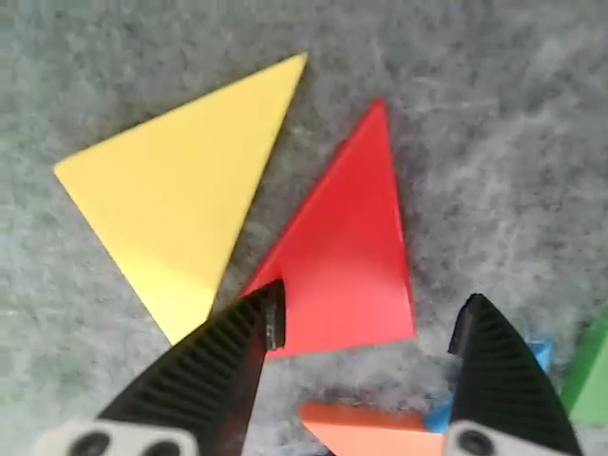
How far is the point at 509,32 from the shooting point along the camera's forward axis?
0.093 metres

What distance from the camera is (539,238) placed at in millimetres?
116

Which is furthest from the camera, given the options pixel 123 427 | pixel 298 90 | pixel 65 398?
pixel 65 398

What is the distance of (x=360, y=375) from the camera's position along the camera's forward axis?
149mm

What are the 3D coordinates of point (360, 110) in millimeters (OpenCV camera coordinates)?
(15, -27, 104)

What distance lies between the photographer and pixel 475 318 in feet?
0.344

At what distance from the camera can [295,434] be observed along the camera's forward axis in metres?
0.169

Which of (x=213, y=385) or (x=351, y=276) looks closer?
(x=213, y=385)

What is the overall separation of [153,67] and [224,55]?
0.060 feet

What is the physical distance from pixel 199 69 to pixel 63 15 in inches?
1.33

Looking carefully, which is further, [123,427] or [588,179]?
[588,179]

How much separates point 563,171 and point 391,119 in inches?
1.74

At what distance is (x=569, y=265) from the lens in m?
0.119

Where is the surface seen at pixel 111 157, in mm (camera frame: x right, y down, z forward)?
(-48, -17, 111)

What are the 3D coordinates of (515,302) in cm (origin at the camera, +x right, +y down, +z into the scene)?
(6.3, 2.3, 12.7)

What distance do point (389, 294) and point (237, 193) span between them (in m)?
0.052

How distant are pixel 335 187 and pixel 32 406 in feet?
0.529

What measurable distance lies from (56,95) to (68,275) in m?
0.059

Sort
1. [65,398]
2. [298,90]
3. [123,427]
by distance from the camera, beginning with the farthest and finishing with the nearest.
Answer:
[65,398], [298,90], [123,427]

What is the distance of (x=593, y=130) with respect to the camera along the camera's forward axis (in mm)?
101

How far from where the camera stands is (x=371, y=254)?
120mm

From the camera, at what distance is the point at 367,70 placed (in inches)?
3.92
